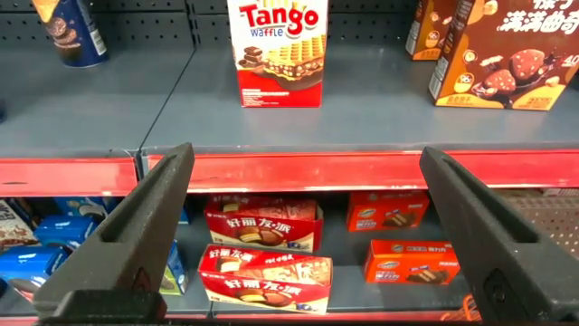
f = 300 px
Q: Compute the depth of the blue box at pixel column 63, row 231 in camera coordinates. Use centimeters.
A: Approximately 58.0 centimeters.
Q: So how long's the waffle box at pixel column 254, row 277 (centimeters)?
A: Approximately 24.0 centimeters.
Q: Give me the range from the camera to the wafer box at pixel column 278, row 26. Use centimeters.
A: Approximately 33.2 centimeters.
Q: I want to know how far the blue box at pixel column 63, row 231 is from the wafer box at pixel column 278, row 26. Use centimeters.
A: Approximately 58.0 centimeters.
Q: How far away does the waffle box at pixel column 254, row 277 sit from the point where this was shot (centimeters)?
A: Approximately 53.2 centimeters.
